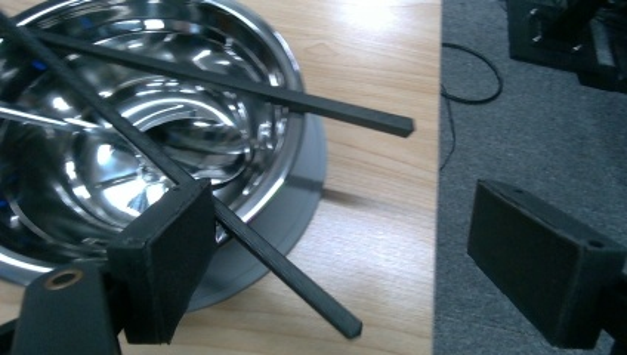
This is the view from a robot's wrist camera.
sensor-to-surface at 547,303 distance (inches):
2.7
measured depth of the surface at 263,96 (inches):
4.9
farthest of the surface at 609,34 and the grey plate at 300,212:
surface at 609,34
the surface at 48,107 or the surface at 395,122 farther away:
surface at 48,107
